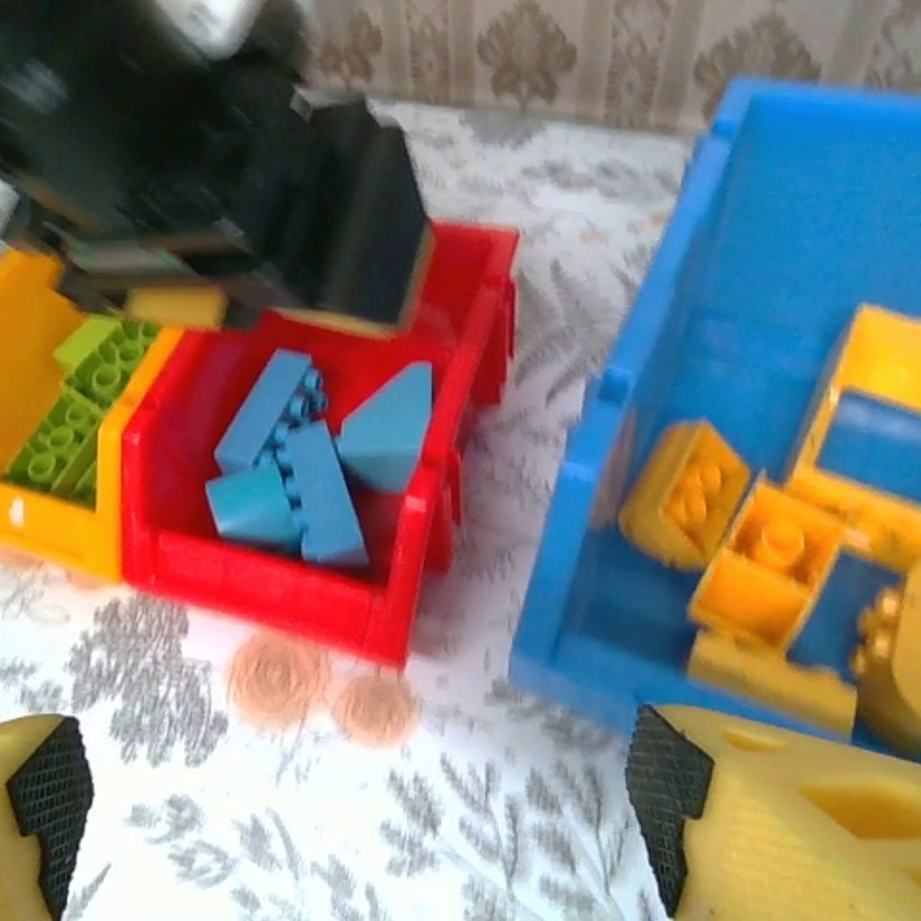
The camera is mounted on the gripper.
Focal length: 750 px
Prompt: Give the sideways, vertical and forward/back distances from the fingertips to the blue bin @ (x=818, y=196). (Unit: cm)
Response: 19.2 to the right, then 4.1 up, then 24.8 forward

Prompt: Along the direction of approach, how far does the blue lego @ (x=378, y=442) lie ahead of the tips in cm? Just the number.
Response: 21.9

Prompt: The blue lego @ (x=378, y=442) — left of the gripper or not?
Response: No.

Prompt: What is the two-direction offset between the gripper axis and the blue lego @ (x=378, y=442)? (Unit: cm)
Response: 1.3 to the right, then 5.5 down

